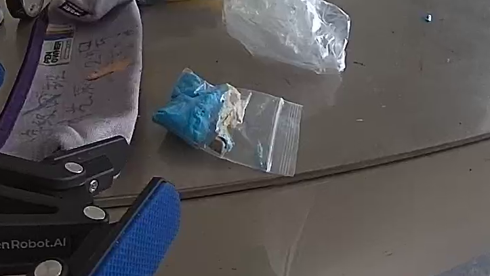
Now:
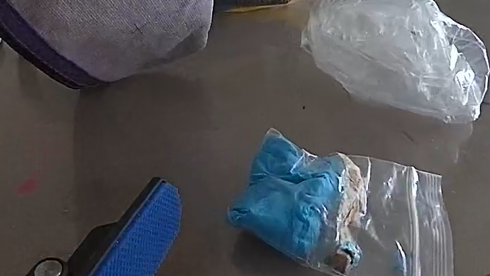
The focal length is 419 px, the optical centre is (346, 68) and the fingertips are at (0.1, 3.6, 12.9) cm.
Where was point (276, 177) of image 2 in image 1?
[185, 95]
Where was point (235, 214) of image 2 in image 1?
[157, 114]
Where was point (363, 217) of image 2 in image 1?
[239, 123]
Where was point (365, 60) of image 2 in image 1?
[257, 28]
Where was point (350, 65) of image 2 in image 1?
[250, 33]
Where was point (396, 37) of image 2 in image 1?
[277, 11]
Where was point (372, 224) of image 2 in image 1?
[244, 128]
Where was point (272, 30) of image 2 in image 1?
[201, 14]
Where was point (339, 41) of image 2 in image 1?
[242, 16]
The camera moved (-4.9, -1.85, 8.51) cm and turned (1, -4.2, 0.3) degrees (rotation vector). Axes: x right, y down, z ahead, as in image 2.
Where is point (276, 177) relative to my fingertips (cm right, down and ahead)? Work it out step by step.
Same point in image 1: (185, 95)
Lens distortion: small
Corrected for the turn = (185, 95) rotated by (-1, 4.2, -0.3) degrees = (219, 102)
Disparity in y = 102 − 177 = -75 px
Pixels from centre = 102 − 68 = 34 px
Depth = (focal length × move down − pixels from centre × move ahead) ÷ disparity = (419 × (-1.85) − 34 × 8.51) ÷ (-75) = (-775.15 − 289.34) ÷ (-75) = -1064.49 ÷ (-75) = 14.2 cm
Right of the camera = (x − centre x) × depth ÷ focal length = (276 − 346) × 14.2 ÷ 419 = -2.4 cm
Down from the camera = (y − centre y) × depth ÷ focal length = (177 − 68) × 14.2 ÷ 419 = 3.7 cm
Offset = (right, down, depth) − fingertips = (-2.4, 3.7, 14.2) − (0.1, 3.6, 12.9) = (-2.5, 0.1, 1.3) cm
Would closing now pinch that exact spot? maybe
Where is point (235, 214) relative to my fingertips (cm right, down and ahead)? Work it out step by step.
Same point in image 1: (157, 114)
Lens distortion: noticeable, but triangulation still works here
Corrected for the turn = (157, 114) rotated by (-1, 4.2, -0.3) degrees = (193, 121)
Disparity in y = 121 − 214 = -93 px
Pixels from centre = 121 − 68 = 53 px
Depth = (focal length × move down − pixels from centre × move ahead) ÷ disparity = (419 × (-1.85) − 53 × 8.51) ÷ (-93) = (-775.15 − 451.03) ÷ (-93) = -1226.18 ÷ (-93) = 13.2 cm
Right of the camera ≈ -3.8 cm
Down from the camera ≈ 5.0 cm
Offset = (right, down, depth) − fingertips = (-3.8, 5.0, 13.2) − (0.1, 3.6, 12.9) = (-3.9, 1.4, 0.3) cm
Would closing now pinch that exact spot? maybe
